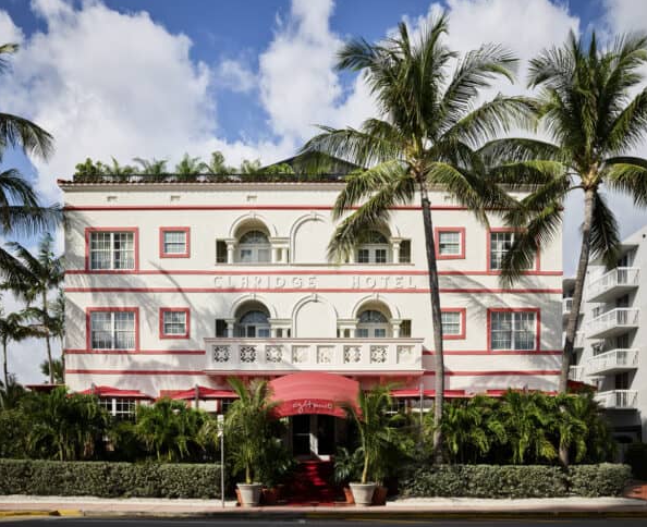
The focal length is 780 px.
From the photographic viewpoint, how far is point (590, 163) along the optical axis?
2522cm

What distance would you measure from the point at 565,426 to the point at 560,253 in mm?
10208

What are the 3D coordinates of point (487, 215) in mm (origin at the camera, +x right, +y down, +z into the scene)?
(6542, -1935, 31158)

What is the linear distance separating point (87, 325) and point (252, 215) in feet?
25.8

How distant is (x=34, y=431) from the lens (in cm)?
2373

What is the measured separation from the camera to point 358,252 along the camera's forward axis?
3219 centimetres

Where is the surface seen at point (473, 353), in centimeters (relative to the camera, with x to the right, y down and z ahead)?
(591, 355, 3083)

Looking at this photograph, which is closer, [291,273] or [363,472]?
[363,472]

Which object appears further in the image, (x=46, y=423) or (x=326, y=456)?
(x=326, y=456)

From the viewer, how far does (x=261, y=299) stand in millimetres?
31093

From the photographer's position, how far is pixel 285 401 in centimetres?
2414

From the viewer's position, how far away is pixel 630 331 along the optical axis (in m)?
44.7

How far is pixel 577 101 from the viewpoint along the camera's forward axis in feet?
80.5

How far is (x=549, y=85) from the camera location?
25.1m

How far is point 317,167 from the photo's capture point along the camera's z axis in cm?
2505

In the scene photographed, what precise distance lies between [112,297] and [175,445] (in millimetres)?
9454

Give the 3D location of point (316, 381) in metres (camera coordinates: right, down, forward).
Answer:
(-0.23, 3.86, 25.50)

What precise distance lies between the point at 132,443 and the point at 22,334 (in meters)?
23.6

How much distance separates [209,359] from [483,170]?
1241 cm

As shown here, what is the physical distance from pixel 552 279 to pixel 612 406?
15.0 m

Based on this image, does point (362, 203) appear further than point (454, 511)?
Yes
